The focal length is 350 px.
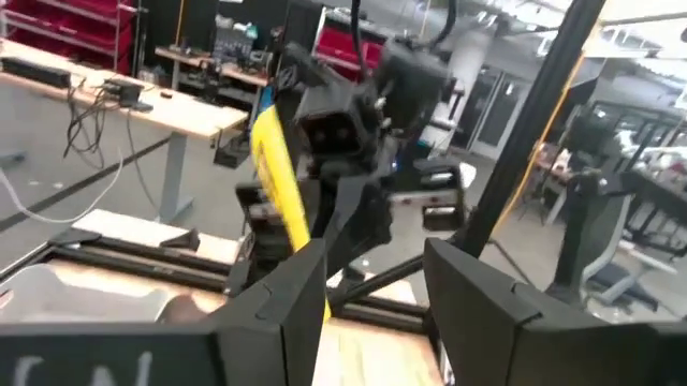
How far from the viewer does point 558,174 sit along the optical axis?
504.9cm

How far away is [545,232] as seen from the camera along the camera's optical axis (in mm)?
4772

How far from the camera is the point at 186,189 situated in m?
2.788

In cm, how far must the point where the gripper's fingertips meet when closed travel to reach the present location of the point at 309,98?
18.1

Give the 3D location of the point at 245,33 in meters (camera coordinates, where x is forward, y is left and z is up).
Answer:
(4.365, 1.277, 2.054)

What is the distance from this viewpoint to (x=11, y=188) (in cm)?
213.1

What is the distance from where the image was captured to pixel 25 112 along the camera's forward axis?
3160 mm

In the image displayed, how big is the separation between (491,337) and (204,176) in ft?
10.824

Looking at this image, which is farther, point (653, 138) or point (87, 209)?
point (653, 138)

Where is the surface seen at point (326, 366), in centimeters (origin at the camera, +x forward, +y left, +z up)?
(57.5, 3.2, -28.3)

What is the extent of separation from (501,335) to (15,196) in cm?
283.9

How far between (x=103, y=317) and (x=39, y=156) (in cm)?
285.2

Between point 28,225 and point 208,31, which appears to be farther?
point 208,31

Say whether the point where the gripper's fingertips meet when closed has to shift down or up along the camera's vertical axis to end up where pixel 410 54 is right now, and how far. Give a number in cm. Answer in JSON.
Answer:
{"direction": "up", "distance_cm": 13.3}

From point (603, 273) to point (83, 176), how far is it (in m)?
3.723

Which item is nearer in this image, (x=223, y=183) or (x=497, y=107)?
(x=223, y=183)

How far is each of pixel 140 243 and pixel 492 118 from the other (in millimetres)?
5074

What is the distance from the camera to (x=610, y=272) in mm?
2328

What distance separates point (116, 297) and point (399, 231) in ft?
9.718

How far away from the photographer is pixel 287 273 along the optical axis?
3.13 inches

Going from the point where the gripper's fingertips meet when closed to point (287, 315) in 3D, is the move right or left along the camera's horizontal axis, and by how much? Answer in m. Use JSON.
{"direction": "left", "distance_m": 0.021}

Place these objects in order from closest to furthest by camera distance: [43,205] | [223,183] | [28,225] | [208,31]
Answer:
1. [28,225]
2. [43,205]
3. [223,183]
4. [208,31]

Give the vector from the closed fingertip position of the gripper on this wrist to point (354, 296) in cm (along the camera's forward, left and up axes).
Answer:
(58.5, -0.7, -18.2)

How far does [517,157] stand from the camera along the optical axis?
1.904 feet

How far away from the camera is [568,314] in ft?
0.200

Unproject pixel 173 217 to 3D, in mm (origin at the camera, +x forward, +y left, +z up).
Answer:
(2300, 1150, -140)

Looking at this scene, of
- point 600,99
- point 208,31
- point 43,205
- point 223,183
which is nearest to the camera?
point 43,205
